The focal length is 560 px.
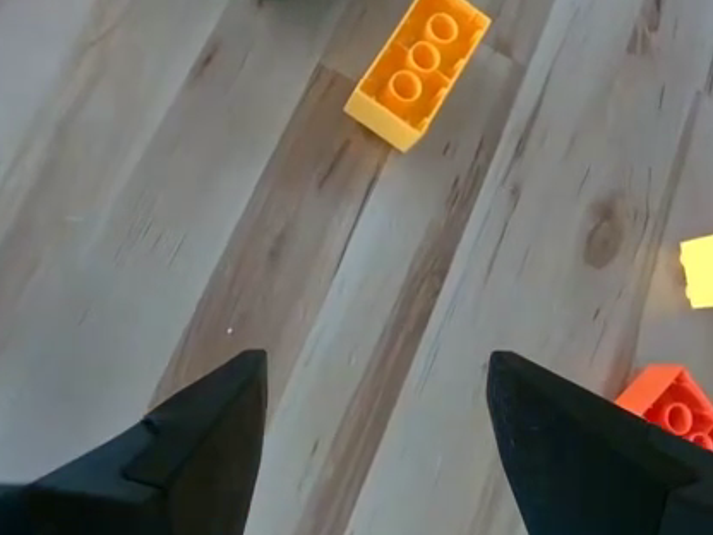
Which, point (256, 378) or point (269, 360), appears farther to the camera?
point (269, 360)

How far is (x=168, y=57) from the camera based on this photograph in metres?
0.221

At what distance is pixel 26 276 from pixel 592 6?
28.5 cm

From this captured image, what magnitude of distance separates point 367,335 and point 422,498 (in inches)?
2.72

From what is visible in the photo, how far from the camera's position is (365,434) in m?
0.219

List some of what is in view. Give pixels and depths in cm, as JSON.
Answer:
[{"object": "orange block", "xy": [419, 64], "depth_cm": 23.4}]

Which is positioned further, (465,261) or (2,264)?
(465,261)

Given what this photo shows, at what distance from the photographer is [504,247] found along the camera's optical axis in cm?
24.8

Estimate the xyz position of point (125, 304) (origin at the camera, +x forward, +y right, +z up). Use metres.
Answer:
(0.202, -0.086, -0.014)

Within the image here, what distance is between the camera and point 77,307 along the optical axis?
0.648 ft

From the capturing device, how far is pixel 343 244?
229 millimetres

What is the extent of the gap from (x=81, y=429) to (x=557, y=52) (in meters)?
0.265

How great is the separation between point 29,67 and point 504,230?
0.203 meters

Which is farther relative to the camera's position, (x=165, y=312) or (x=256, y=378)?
(x=165, y=312)

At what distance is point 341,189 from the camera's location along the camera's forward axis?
0.761 feet

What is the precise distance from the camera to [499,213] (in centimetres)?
25.0

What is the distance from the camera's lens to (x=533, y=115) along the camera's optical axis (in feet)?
0.863

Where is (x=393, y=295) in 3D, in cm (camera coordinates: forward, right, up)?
(23.1, 1.5, -1.2)
